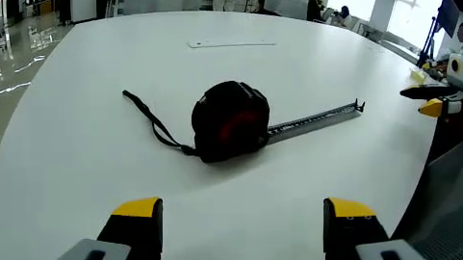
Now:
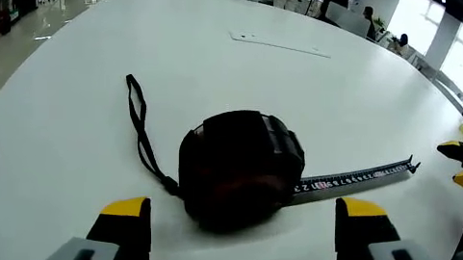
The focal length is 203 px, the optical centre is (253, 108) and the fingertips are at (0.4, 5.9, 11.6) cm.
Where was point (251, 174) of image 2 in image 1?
[240, 112]
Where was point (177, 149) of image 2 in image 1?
[189, 120]
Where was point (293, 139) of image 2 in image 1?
[259, 92]
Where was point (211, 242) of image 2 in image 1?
[218, 179]
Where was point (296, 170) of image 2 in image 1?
[266, 109]
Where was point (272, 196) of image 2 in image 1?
[255, 131]
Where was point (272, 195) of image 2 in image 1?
[255, 129]
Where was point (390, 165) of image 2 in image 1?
[339, 108]
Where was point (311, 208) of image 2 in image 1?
[283, 144]
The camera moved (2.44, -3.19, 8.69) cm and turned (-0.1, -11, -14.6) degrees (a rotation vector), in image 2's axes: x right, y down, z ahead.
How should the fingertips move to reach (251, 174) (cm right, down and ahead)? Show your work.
Match in image 1: (240, 112)
Lens distortion: small
Corrected for the turn = (240, 112) rotated by (0.1, 11, 14.6) degrees = (278, 113)
Disparity in y = 113 - 174 = -61 px
Pixels from centre = 113 - 108 = 5 px
Depth = (focal length * move down - pixels from centre * move ahead) / disparity = (203 * (-3.19) - 5 * 8.69) / (-61) = (-647.57 - 43.45) / (-61) = -691.02 / (-61) = 11.3 cm
Right of the camera = (x - centre x) * depth / focal length = (251 - 253) * 11.3 / 203 = -0.1 cm
Down from the camera = (y - centre y) * depth / focal length = (174 - 108) * 11.3 / 203 = 3.7 cm
From the fingertips = (right, down, depth) - fingertips = (-0.1, 3.7, 11.3) - (0.4, 5.9, 11.6) = (-0.5, -2.2, -0.3) cm
If I closed now, would that point be between the fingertips? no
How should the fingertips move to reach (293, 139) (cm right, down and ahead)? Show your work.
Match in image 1: (259, 92)
Lens distortion: small
Corrected for the turn = (259, 92) rotated by (0.1, 11, 14.6) degrees = (302, 98)
Disparity in y = 98 - 139 = -41 px
Pixels from centre = 98 - 108 = -10 px
Depth = (focal length * move down - pixels from centre * move ahead) / disparity = (203 * (-3.19) - (-10) * 8.69) / (-41) = (-647.57 - (-86.9)) / (-41) = -560.67 / (-41) = 13.7 cm
Right of the camera = (x - centre x) * depth / focal length = (293 - 253) * 13.7 / 203 = 2.7 cm
Down from the camera = (y - centre y) * depth / focal length = (139 - 108) * 13.7 / 203 = 2.1 cm
From the fingertips = (right, down, depth) - fingertips = (2.7, 2.1, 13.7) - (0.4, 5.9, 11.6) = (2.3, -3.8, 2.1) cm
If I closed now, would that point be between the fingertips? no
